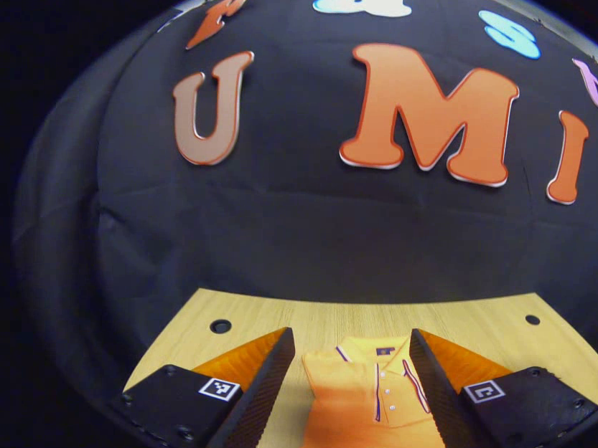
What depth would a depth sensor at the camera report for point (x=321, y=369), in inches? Just the number.
Answer:
14.2
Are the camera and point (x=265, y=378) separated by more than 7 inches? (Y/N)
Answer:
N
Give me the difference in range between point (x=487, y=125) and point (x=449, y=357), the first being farther. Give it in inches. Just the number.
Answer:
8.8
What distance is there between point (x=279, y=170) and point (x=512, y=179), in inches? Just the number.
Answer:
20.2
So how far away from us is point (x=512, y=179) in this picture, in inches? Just the number.
Answer:
13.2
Please tell me the depth of point (x=279, y=170) as seen from the camera. Give it in inches. Just the number.
Answer:
17.7
I'd like the distance from the camera to point (x=474, y=336). Give it in inches. Just the number.
Answer:
14.1
Tell me how far it is between point (x=487, y=125) and point (x=265, y=378). Give it in inches. Just the number.
Answer:
21.7
